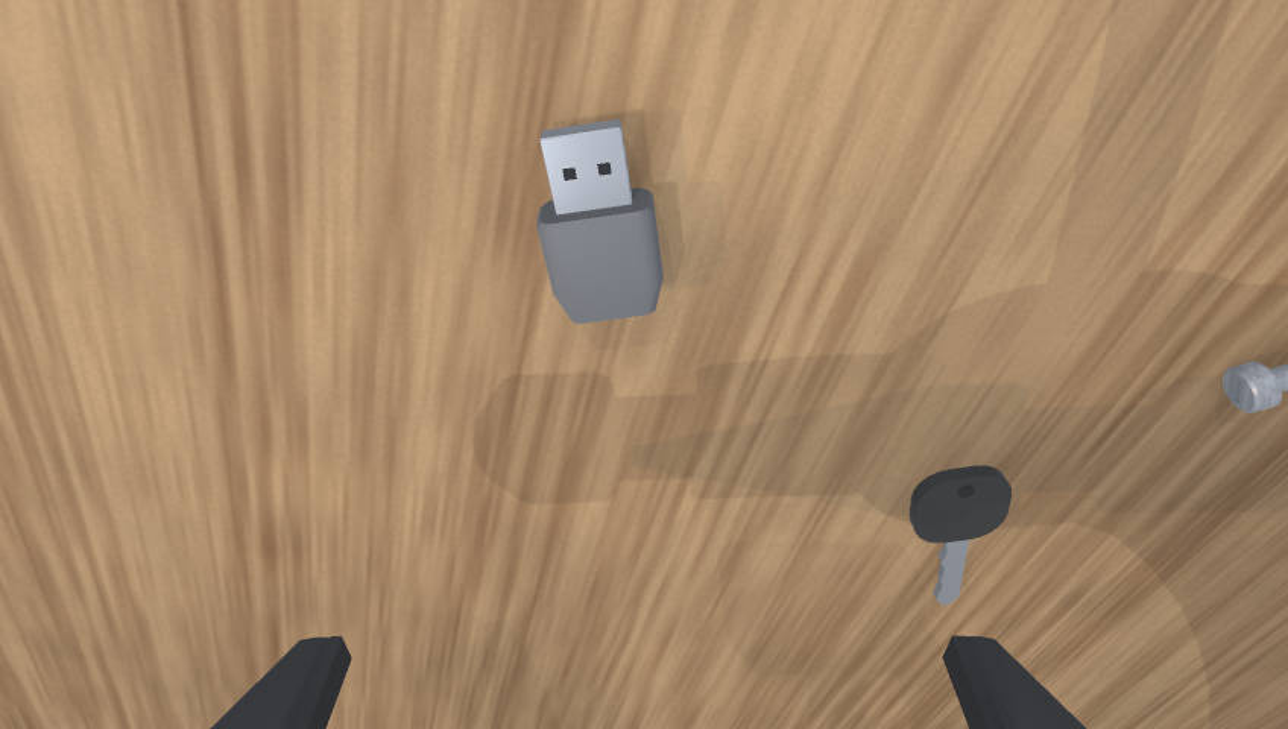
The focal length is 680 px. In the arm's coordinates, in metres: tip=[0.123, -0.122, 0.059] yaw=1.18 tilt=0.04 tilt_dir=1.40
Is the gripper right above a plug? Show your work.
Plug: at (597, 227)
Spot straight below the gripper: (637, 452)
Gap right in the image ≈ -0.006 m
Gap up in the image ≈ 0.056 m
Image right, in the arm's axes = (cos(yaw), sin(yaw)) = (cos(1.18), sin(1.18)) = (0.381, 0.925)
Image up, in the arm's axes = (-sin(yaw), cos(yaw)) = (-0.925, 0.381)
Move = gap right · image right + gap up · image up = -0.006 · (0.381, 0.925) + 0.056 · (-0.925, 0.381) = (-0.054, 0.016) m
Goal = tip + move = (0.123, -0.122) + (-0.054, 0.016) = (0.069, -0.106) m
Distance to move = √((-0.054)² + 0.016²) = 0.056 m
Lined up (within 0.02 m)? 0.056 ≥ 0.02, so no
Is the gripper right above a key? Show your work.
Key: at (957, 517)
Spot straight below the gripper: (637, 452)
Gap right in the image ≈ 0.073 m
Gap up in the image ≈ -0.021 m
Image right, in the arm's axes = (cos(yaw), sin(yaw)) = (cos(1.18), sin(1.18)) = (0.381, 0.925)
Image up, in the arm's axes = (-sin(yaw), cos(yaw)) = (-0.925, 0.381)
Move = gap right · image right + gap up · image up = 0.073 · (0.381, 0.925) + (-0.021) · (-0.925, 0.381) = (0.047, 0.060) m
Goal = tip + move = (0.123, -0.122) + (0.047, 0.060) = (0.170, -0.062) m
Distance to move = √(0.047² + 0.060²) = 0.076 m
Lined up (within 0.02 m)? 0.076 ≥ 0.02, so no
